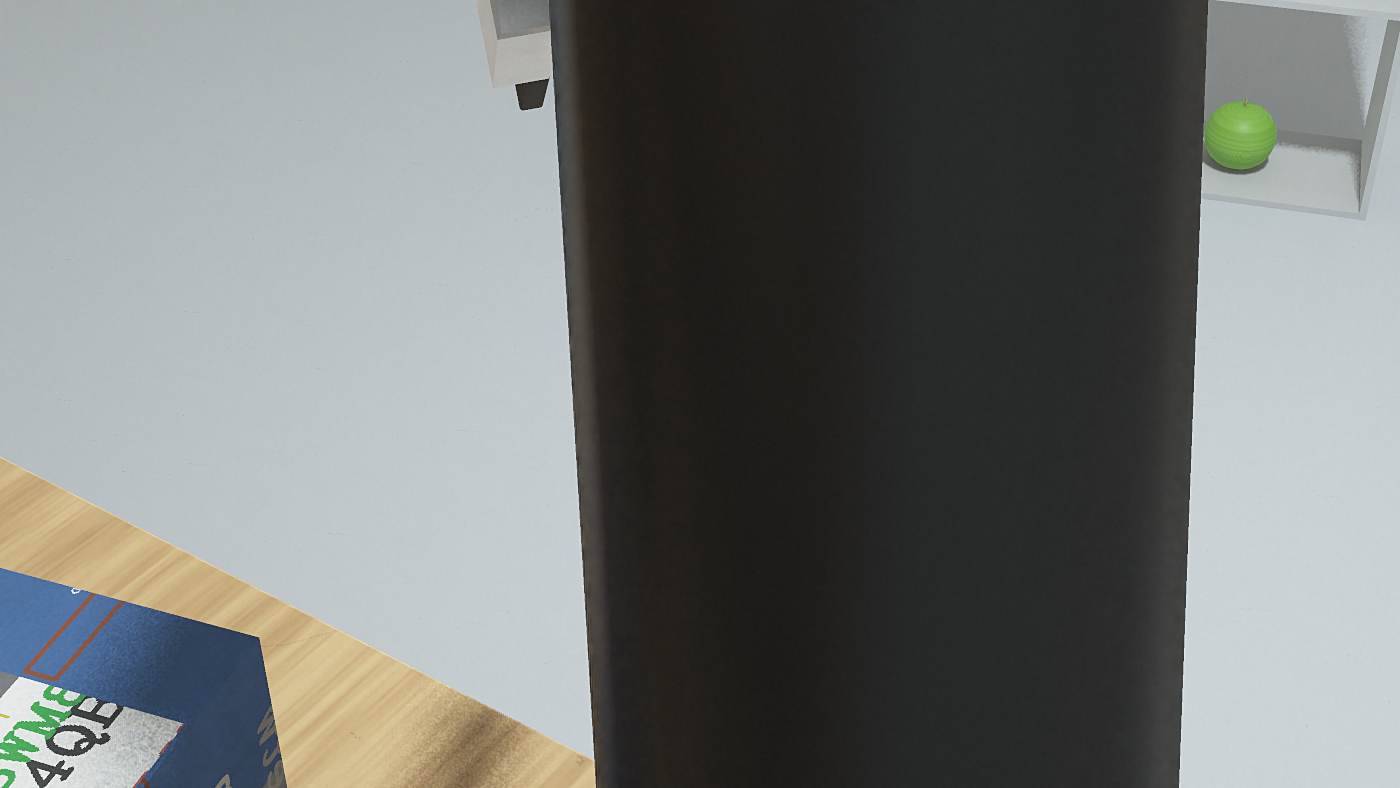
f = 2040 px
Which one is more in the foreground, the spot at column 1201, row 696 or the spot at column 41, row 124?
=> the spot at column 1201, row 696
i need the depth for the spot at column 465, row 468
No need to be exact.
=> about 1.8 meters
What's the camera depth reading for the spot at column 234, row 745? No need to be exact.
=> about 0.4 meters
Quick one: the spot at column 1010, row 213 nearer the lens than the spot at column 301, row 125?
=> yes
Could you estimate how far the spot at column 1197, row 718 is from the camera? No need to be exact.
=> about 1.6 meters
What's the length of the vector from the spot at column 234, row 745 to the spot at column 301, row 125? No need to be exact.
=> about 2.0 meters
